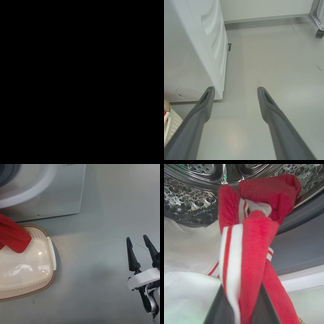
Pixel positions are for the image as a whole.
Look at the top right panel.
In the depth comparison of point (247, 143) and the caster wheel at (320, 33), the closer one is point (247, 143).
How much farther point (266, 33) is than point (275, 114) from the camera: 667mm.
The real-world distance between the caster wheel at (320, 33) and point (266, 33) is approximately 300mm.
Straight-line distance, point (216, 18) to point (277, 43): 390mm.
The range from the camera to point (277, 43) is 668mm.
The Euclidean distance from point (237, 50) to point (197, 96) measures 372mm.
